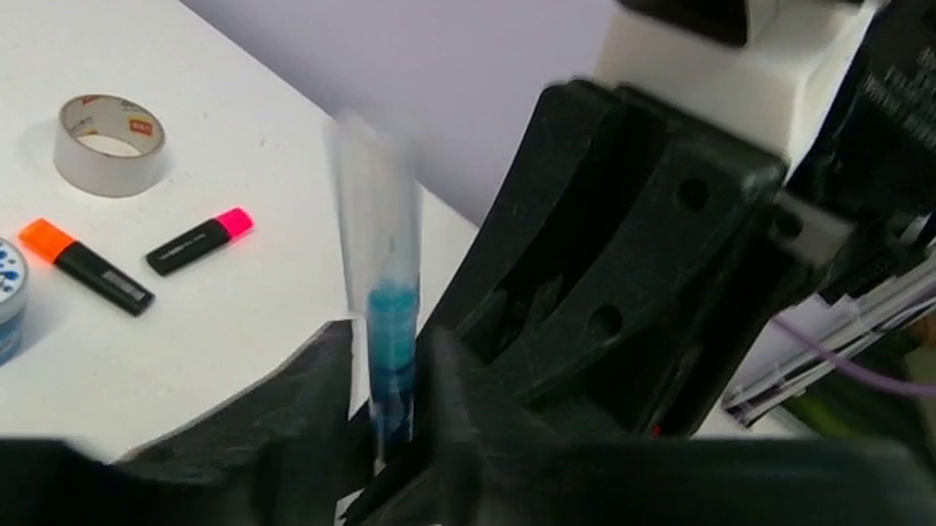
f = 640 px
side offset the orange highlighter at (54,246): left by 26.9 centimetres
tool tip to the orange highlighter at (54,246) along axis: 23.4 centimetres
